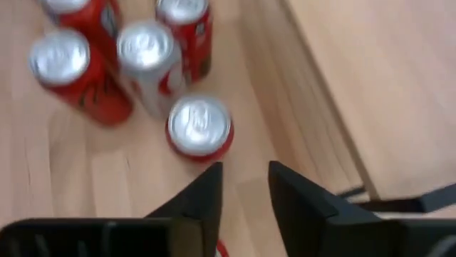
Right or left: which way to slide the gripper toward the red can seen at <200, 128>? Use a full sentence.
With respect to the fingers, the red can seen at <200, 128> is located on the left.
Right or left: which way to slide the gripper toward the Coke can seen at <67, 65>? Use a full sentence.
With respect to the fingers, the Coke can seen at <67, 65> is located on the left.
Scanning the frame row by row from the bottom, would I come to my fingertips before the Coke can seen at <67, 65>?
Yes.
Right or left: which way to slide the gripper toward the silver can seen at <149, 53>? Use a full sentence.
With respect to the fingers, the silver can seen at <149, 53> is located on the left.
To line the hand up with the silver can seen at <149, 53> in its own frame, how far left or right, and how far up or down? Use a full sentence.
The sideways and vertical offset from the gripper's axis to the silver can seen at <149, 53> is 8.3 cm left and 4.6 cm up.
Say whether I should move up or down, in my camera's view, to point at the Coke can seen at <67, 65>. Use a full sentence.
In my own camera frame, to point at the Coke can seen at <67, 65> I have to go up.
